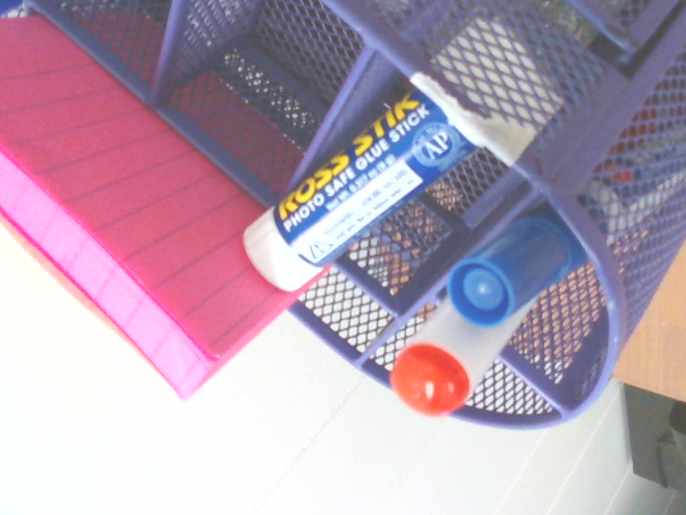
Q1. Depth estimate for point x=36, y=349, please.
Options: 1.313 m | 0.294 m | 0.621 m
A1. 0.294 m

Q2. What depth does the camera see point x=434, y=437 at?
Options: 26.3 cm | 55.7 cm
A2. 55.7 cm

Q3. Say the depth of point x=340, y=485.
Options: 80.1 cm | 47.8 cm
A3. 47.8 cm

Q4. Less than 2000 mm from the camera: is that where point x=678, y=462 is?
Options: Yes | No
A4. Yes

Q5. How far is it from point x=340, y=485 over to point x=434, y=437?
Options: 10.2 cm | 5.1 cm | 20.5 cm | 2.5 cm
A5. 10.2 cm

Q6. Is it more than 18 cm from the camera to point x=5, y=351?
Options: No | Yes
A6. Yes

